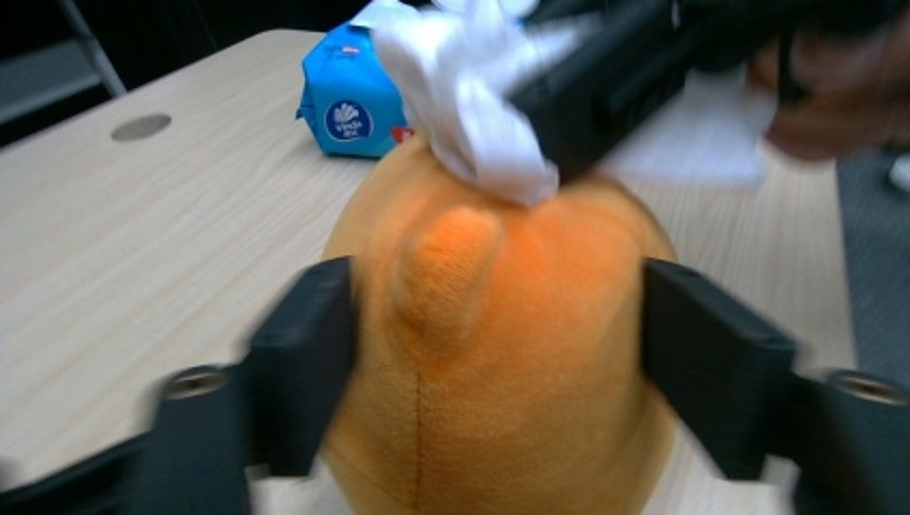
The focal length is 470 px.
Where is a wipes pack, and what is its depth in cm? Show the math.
Pixel: (348, 110)
Endpoints: (318, 43), (371, 156)
Size in the image = √((371 - 318)² + (156 - 43)²) = 125 px
Actual size ≈ 8.1 cm
Distance = focal length · actual size / size in the image = 470 · 8.1 / 125 = 30.5 cm
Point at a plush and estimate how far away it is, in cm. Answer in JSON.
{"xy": [503, 417], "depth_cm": 7.6}
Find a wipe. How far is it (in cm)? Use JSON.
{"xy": [460, 59], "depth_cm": 8.4}
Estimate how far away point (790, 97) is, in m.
0.117
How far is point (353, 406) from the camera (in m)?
0.084
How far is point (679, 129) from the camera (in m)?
0.107
